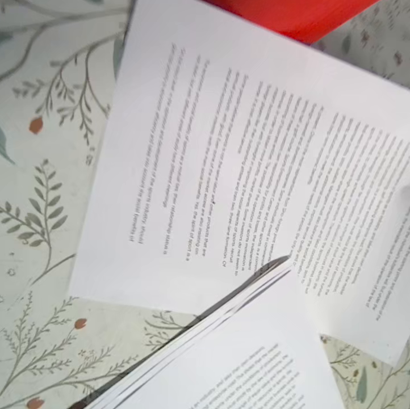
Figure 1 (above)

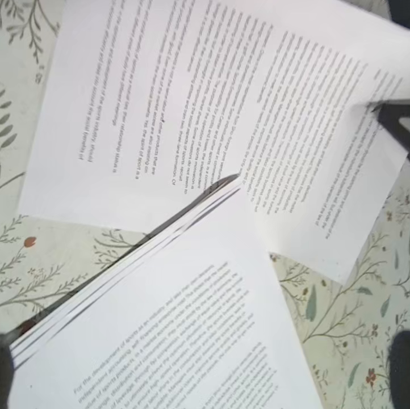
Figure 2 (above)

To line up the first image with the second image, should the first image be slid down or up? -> Up
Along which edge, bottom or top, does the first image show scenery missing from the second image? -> Top
